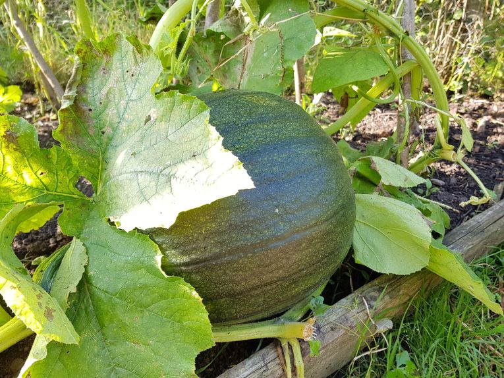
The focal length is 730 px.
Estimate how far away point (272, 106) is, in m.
1.00
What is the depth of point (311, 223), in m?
0.93
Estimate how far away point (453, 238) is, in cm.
122.8
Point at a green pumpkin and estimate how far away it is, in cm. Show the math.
Position in the image: (265, 216)
Endpoints: (229, 323), (296, 106)
Size in pixels = √((296 - 229)² + (323 - 106)²) = 227 px
Actual size ≈ 29.0 cm
Depth = focal length × actual size / size in pixels = 730 × 29.0 / 227 = 93.3 cm
